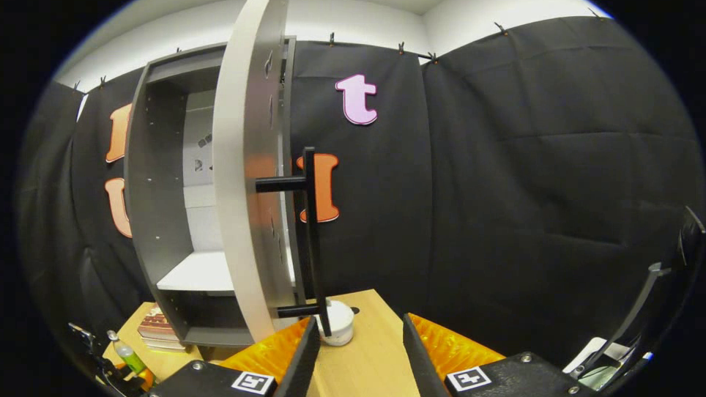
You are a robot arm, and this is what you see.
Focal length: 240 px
The small white pot seen at (338, 323) lies at roughly 58.1 cm from the camera.
Point (309, 334) lies at roughly 11.4 cm from the camera.
Point (513, 95) lies at roughly 63.7 cm from the camera.
